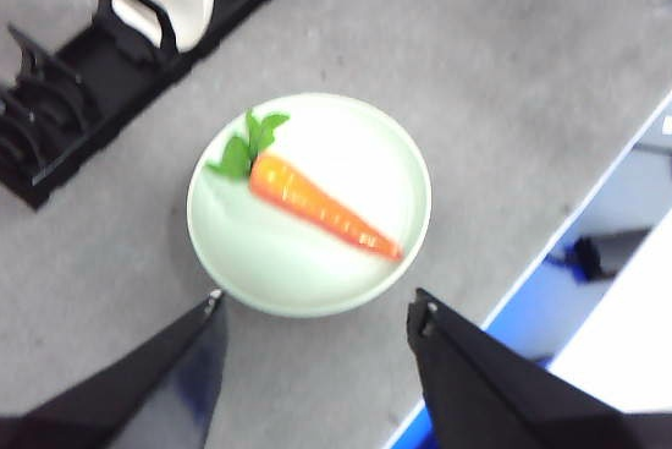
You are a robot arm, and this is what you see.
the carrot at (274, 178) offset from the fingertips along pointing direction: 13 in
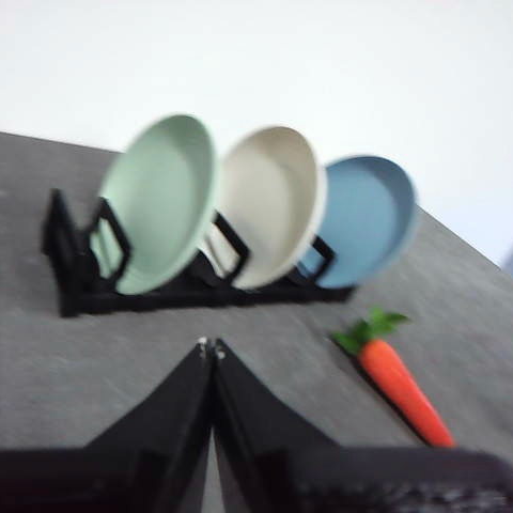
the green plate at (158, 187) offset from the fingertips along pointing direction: 17 in
